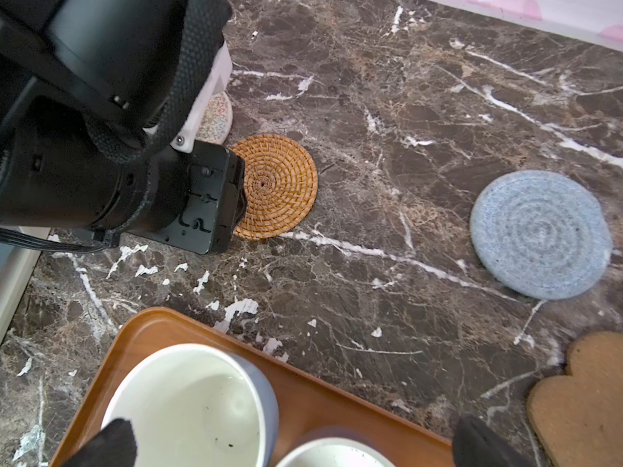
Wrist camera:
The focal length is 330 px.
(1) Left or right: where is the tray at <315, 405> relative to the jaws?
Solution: right
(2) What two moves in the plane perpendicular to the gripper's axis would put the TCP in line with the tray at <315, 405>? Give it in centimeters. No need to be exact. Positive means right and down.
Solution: [2, 13]
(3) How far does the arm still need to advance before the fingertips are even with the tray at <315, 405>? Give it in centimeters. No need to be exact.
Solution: 11
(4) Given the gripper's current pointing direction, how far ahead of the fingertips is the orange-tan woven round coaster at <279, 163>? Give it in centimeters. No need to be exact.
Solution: 26
